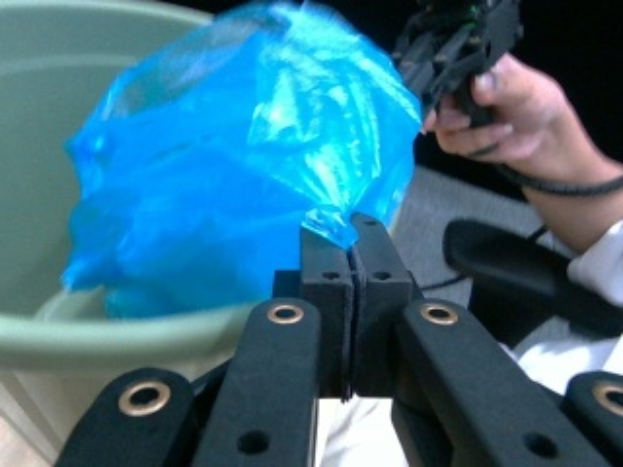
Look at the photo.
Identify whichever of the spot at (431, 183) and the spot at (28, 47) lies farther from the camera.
the spot at (431, 183)
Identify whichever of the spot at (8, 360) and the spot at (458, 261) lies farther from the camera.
the spot at (458, 261)
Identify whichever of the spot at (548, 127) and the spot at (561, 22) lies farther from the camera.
the spot at (561, 22)
